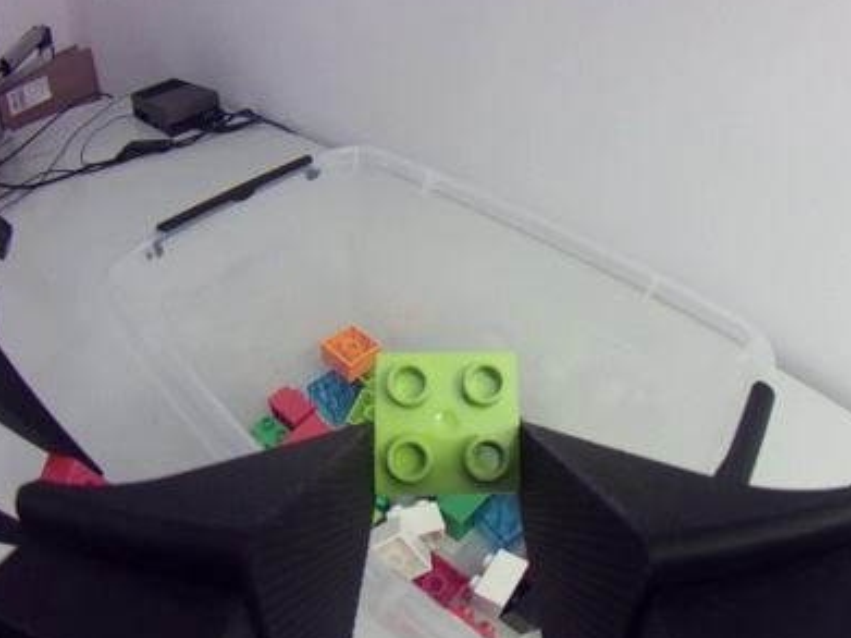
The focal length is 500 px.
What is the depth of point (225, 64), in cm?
82.4
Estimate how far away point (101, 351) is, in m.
0.386
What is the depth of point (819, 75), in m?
0.293
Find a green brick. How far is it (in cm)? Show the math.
Location: (447, 423)
Edges: (373, 424), (519, 424)
Apparent span = 519 - 373 = 146 px
True span ≈ 3.0 cm
Depth = focal length * true span / apparent span = 500 * 3.0 / 146 = 10.3 cm
